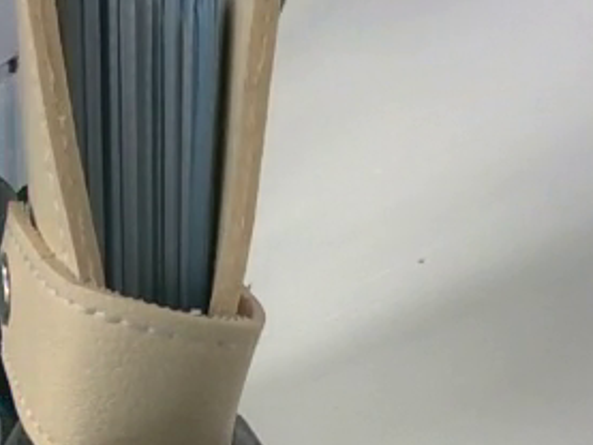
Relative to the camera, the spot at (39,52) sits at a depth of 95 mm.
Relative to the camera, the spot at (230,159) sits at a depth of 105 mm.
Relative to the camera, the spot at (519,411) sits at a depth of 370 mm.
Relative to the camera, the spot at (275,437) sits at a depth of 409 mm.
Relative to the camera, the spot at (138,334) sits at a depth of 97 mm.
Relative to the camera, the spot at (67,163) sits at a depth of 98 mm.
